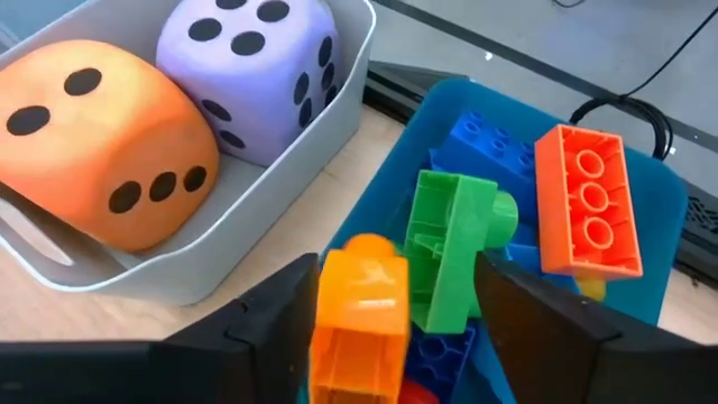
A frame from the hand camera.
How long is the orange-red brick @ (585, 202), measured along its longest visible side in centimetres? -> roughly 6.9 centimetres
How far are the blue bin @ (663, 213) and the orange-red brick @ (585, 202) from each other in centimetres? -> roughly 4.6 centimetres
Give me the depth of the green brick @ (456, 249). In centimetres, please. -> roughly 13.6 centimetres
